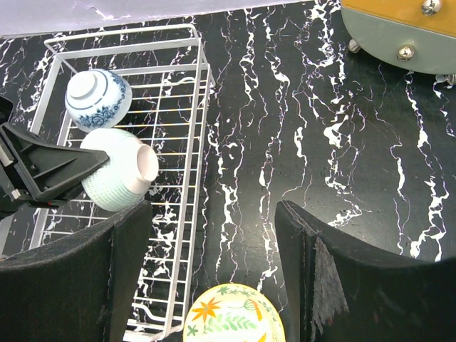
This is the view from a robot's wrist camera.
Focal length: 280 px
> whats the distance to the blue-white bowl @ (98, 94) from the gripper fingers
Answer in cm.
38.1 cm
